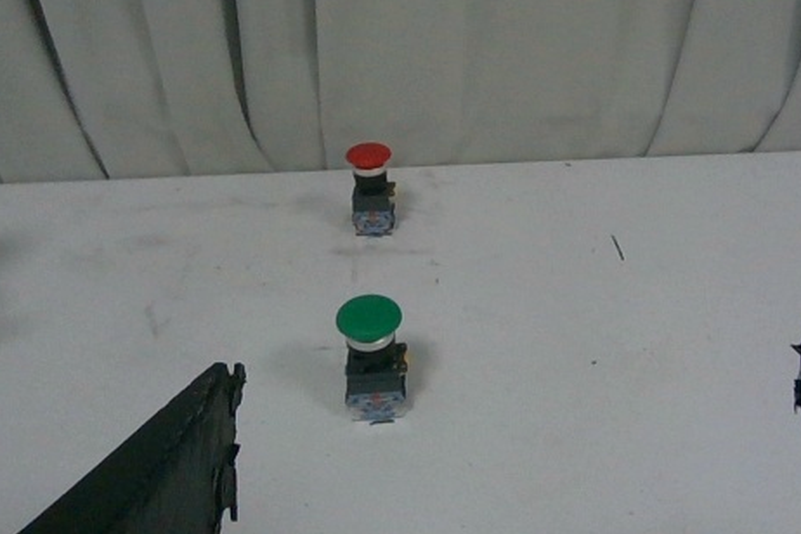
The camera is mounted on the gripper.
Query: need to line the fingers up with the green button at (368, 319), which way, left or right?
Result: Left, judging by the image.
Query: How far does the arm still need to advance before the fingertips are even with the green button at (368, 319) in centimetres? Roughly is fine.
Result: 25 cm ahead.
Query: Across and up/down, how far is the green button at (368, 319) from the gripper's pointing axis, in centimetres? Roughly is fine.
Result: The gripper should go 5 cm to the left and 20 cm down.
